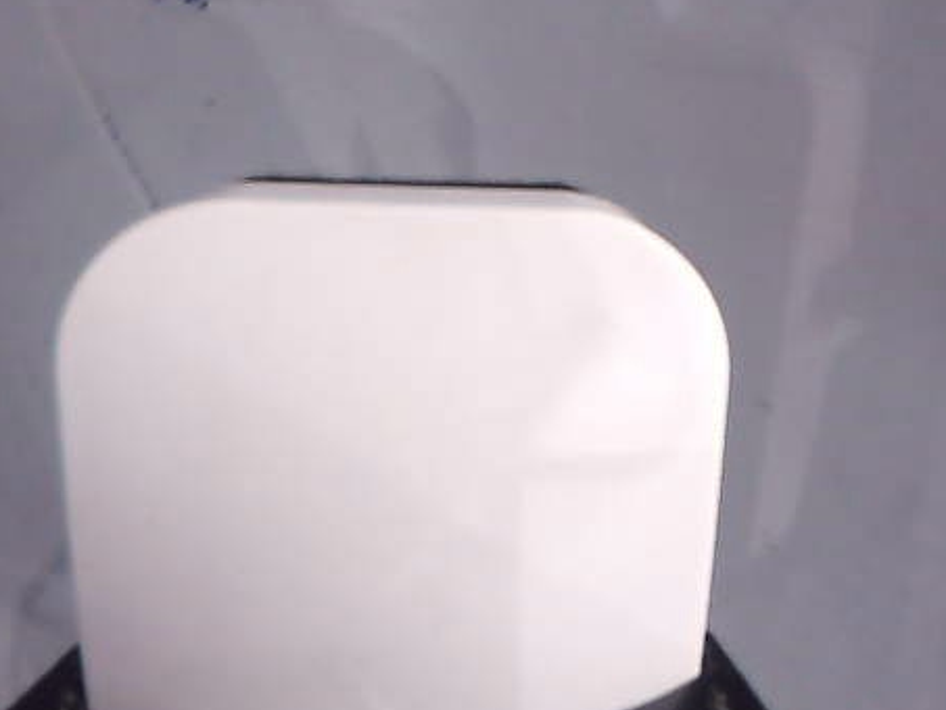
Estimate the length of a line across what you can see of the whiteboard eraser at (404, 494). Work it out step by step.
Physical span: about 6.0 cm
Endpoints: (65, 494), (719, 494)
Apparent span = 719 - 65 = 654 px
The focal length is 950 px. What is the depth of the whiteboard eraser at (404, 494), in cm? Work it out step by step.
Distance from the camera = focal length * physical span / apparent span = 950 * 6.0 / 654 = 8.7 cm
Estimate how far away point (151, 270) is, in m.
0.083
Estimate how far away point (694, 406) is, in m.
0.089
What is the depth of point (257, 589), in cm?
8.9
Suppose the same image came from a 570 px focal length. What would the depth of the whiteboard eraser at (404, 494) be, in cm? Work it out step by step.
Distance from the camera = focal length * physical span / apparent span = 570 * 6.0 / 654 = 5.2 cm
